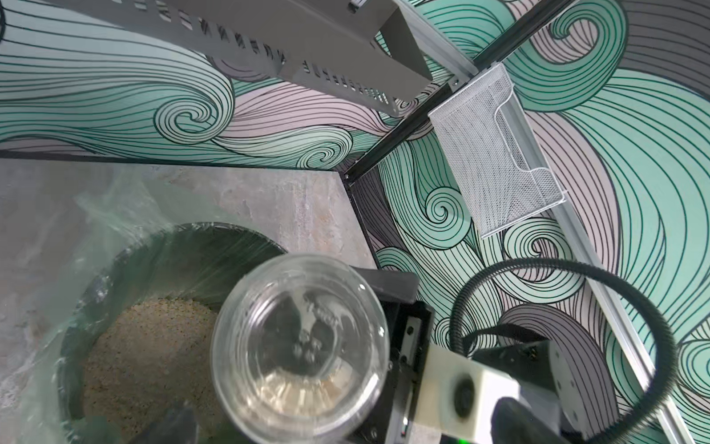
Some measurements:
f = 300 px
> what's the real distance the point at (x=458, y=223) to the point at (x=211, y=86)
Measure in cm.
That's roughly 57.7 cm.
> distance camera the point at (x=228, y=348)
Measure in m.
About 0.119 m from the camera.
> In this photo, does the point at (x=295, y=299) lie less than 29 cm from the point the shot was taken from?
Yes.
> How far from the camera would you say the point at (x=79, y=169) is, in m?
It's about 0.417 m away.
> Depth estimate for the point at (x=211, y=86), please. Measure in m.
Somewhere near 0.456 m.
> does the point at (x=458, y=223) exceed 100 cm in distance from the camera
No.
